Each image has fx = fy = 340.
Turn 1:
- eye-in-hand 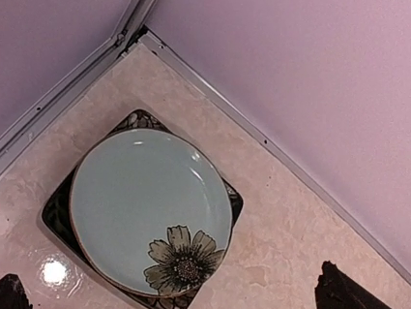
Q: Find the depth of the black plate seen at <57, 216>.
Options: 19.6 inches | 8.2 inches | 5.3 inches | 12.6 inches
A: 12.6 inches
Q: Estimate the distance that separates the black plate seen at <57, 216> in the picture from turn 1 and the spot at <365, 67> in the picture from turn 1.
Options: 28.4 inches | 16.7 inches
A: 16.7 inches
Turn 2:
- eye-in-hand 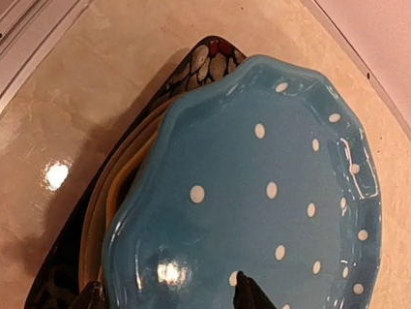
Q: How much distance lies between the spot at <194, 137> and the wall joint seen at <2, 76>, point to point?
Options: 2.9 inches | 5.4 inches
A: 5.4 inches
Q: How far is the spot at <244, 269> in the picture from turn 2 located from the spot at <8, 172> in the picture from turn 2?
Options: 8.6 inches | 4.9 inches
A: 4.9 inches
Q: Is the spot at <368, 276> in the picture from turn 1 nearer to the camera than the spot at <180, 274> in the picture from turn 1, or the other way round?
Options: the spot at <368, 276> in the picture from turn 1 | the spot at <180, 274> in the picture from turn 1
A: the spot at <180, 274> in the picture from turn 1
